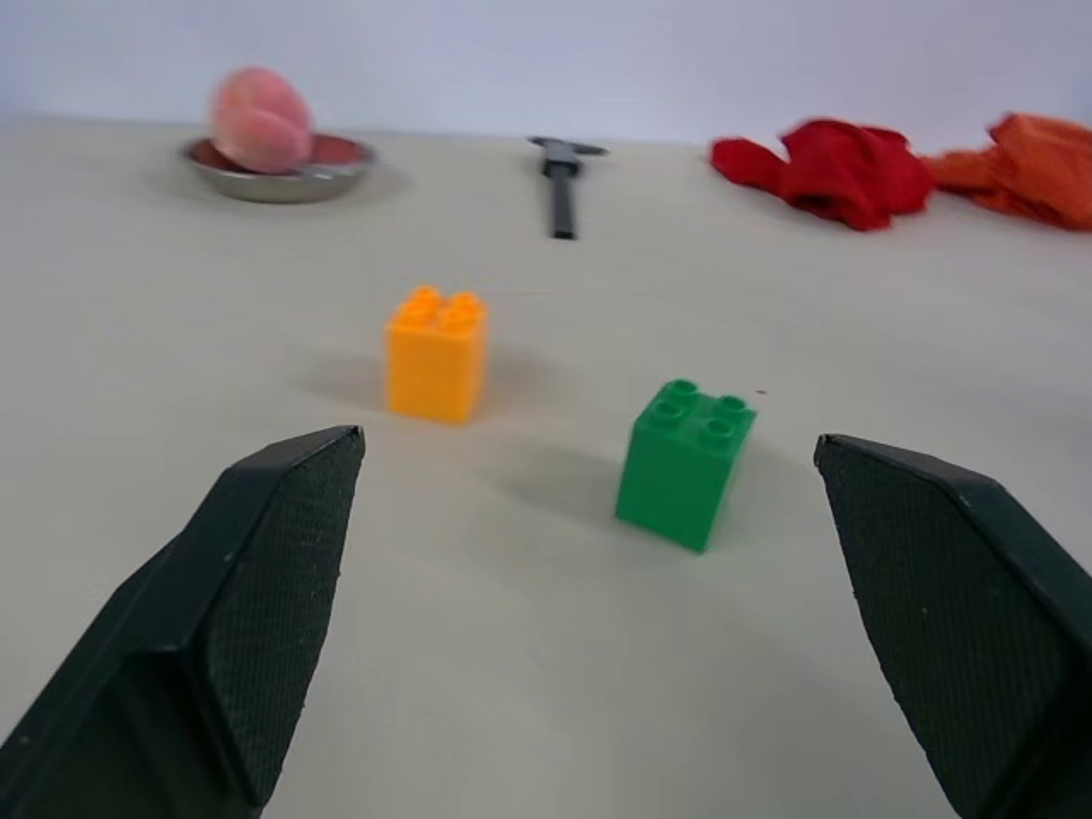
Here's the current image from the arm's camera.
Prompt: If a gripper meant to grasp the leftmost of the yellow-orange cube at x=437, y=333 or the green cube at x=688, y=435 in the image slipped onto the other one, which did it end up grasping?
Response: the green cube

Prompt: If the arm carries something sideways from the green cube at x=688, y=435 to the yellow-orange cube at x=437, y=333, which direction does it move across the picture, right or left?
Response: left

